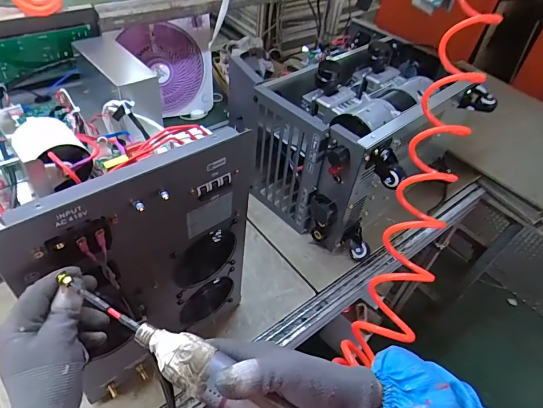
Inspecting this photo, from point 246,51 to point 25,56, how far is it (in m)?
0.870

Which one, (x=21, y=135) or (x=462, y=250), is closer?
(x=21, y=135)

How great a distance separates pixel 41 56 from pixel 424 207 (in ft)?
3.596

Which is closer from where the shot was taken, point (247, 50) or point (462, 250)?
point (247, 50)

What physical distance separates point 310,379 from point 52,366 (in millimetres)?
217

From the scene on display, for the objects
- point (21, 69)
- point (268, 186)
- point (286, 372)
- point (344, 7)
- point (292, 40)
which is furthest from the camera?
point (292, 40)

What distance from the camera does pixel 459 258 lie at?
84.69 inches

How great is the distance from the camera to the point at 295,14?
62.11 inches

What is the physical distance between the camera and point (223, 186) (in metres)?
0.504

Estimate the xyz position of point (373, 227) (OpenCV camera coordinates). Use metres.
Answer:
(0.283, 0.064, 1.033)

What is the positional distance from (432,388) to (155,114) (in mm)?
600

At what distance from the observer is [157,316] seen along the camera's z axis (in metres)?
0.580

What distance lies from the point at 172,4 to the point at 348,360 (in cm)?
89.1

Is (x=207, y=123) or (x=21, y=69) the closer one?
(x=21, y=69)

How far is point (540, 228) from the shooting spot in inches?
49.04

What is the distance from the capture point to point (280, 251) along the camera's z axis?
90.9cm

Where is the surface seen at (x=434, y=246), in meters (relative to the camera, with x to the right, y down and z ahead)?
(0.589, 0.152, 1.355)

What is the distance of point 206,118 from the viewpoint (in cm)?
131.0

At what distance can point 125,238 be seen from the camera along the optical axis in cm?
43.1

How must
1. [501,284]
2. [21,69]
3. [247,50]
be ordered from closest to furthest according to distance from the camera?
[21,69], [247,50], [501,284]

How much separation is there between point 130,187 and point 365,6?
1073 mm

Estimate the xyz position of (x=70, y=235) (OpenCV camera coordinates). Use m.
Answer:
(-0.205, 0.032, 0.382)

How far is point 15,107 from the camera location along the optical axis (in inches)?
25.81
